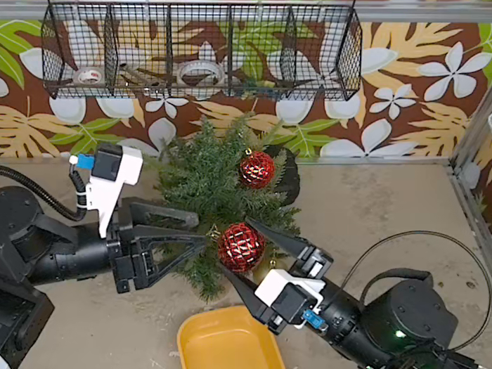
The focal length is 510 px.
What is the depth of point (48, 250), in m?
0.51
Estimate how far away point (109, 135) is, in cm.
121.2
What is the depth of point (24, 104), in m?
1.15
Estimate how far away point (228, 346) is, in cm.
92.4
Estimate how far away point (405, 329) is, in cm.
46.2
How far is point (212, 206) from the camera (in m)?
0.80
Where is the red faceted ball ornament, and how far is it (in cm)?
(256, 170), 72.5 cm
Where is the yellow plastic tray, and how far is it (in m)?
(223, 353), 0.916 m
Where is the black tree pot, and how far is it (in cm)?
(289, 180), 111.5 cm
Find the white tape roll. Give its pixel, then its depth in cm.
(196, 70), 100.7 cm
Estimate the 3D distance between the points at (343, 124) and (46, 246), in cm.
88.3
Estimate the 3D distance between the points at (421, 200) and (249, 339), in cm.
54.1
